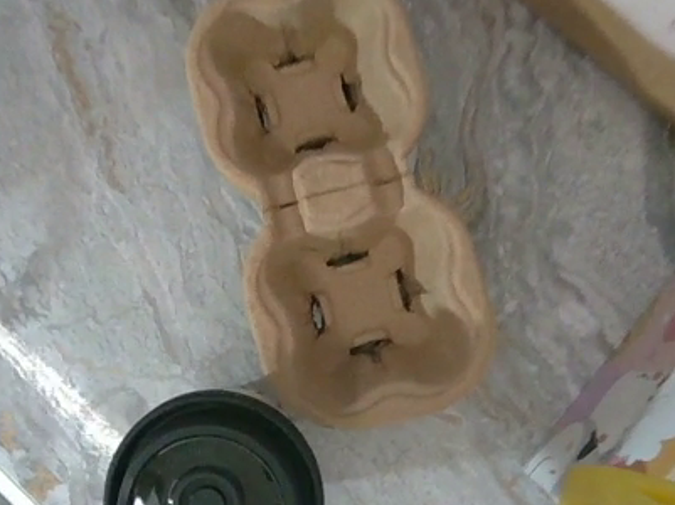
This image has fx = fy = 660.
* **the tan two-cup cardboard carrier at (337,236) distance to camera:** 30.7 centimetres.
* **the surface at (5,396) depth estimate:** 36.4 centimetres.
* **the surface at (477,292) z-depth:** 30.1 centimetres.
